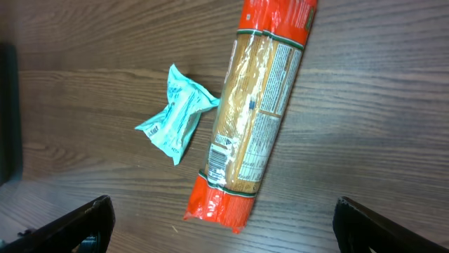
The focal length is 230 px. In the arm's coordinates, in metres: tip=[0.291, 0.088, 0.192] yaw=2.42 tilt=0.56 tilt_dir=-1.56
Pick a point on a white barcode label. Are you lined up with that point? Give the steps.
White barcode label: pixel (217, 161)
Going straight down, the gripper lands at: (287, 150)
Error right in the image ≈ -0.073 m
Error up in the image ≈ -0.011 m
Image right, in the arm's axes = (cos(yaw), sin(yaw)) = (cos(2.42), sin(2.42)) = (-0.751, 0.661)
Image up, in the arm's axes = (-sin(yaw), cos(yaw)) = (-0.661, -0.751)
Move = error right × image right + error up × image up = -0.073 × (-0.751, 0.661) + (-0.011) × (-0.661, -0.751) = (0.062, -0.040) m
New position = tip + move = (0.291, 0.088) + (0.062, -0.040) = (0.353, 0.048) m
Distance to move = √(0.062² + (-0.040)²) = 0.074 m
Lined up (within 0.02 m)? 0.074 ≥ 0.02, so no
